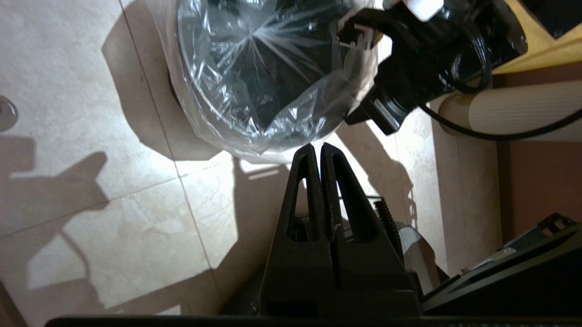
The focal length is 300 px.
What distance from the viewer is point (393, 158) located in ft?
2.896

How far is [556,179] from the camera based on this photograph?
1.033 meters

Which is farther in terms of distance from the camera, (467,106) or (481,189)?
(481,189)

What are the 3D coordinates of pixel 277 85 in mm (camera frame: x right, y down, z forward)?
(-22, -126, 442)

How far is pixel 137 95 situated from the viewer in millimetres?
531

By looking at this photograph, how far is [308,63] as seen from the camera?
0.428 m

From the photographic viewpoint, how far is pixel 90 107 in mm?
498

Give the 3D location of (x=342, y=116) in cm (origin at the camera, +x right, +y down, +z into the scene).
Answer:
(6.3, -6.6, 36.8)

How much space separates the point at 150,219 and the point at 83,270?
5.27 inches

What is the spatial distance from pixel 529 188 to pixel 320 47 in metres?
1.135

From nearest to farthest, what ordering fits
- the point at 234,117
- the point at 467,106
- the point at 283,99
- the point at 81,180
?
the point at 234,117
the point at 283,99
the point at 81,180
the point at 467,106

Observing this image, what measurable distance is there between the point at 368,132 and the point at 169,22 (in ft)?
2.087

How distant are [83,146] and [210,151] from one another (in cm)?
21.7

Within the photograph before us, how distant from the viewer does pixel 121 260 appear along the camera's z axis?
54.5 cm

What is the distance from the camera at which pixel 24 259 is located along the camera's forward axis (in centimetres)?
47.4

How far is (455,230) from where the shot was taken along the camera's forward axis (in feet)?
3.546

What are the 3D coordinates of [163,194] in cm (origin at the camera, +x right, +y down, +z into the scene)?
(-24.7, 4.8, 57.1)

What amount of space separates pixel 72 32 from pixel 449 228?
1.171m

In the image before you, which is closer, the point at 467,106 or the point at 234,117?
the point at 234,117

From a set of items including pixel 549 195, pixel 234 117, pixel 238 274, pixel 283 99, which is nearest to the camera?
pixel 234 117

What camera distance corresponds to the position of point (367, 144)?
2.699 feet

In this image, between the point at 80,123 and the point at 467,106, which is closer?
the point at 80,123

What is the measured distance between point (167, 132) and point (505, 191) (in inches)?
50.19
